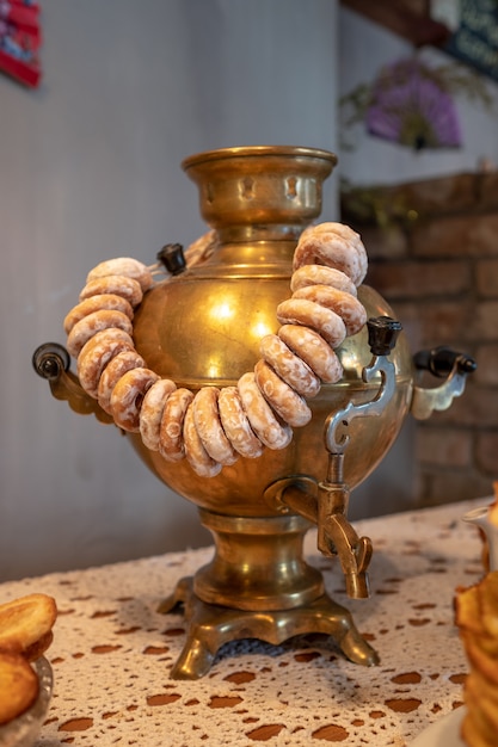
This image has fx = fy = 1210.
For the golden samovar body, the width is 9 in.
The camera sees the brass samovar at a depth of 39 in.
Physically, the golden samovar body is about 12 in in length.
The breadth of the brass samovar is about 14 in.
